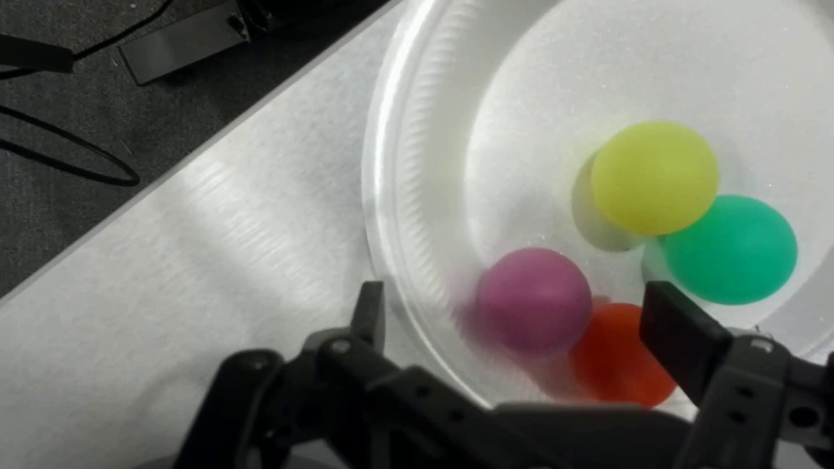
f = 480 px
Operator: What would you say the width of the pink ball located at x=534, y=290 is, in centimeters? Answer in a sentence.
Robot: To fit around the pink ball located at x=534, y=290, the fingers should spread 4.0 centimetres.
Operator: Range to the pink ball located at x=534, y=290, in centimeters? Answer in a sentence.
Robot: Along the camera's viewing axis, the pink ball located at x=534, y=290 is 15.9 centimetres out.
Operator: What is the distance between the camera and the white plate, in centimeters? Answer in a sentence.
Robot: The distance between the lens and the white plate is 17.8 centimetres.
